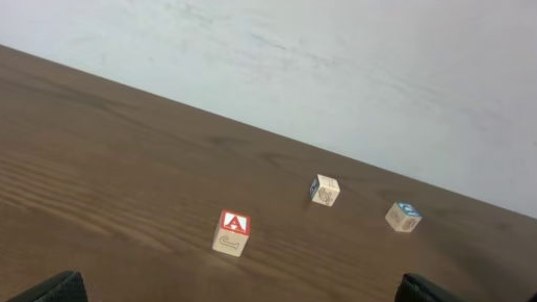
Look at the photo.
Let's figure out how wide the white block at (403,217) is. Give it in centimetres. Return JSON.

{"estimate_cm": 4.1}

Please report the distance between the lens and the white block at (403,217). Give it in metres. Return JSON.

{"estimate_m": 0.464}

